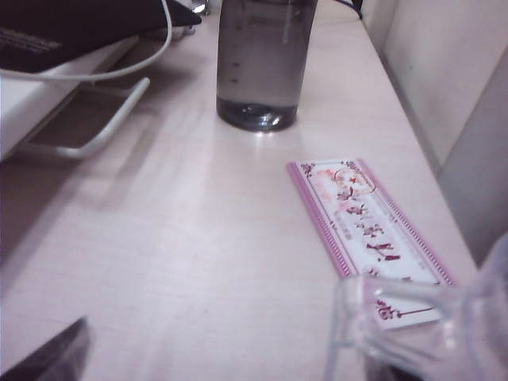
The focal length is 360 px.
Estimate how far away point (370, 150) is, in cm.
29.1
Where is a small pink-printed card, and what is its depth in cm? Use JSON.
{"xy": [367, 236], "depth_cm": 21.2}
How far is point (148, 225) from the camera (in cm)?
20.4
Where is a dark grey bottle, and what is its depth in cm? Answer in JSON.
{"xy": [263, 33], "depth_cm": 25.3}
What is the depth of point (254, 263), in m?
0.191
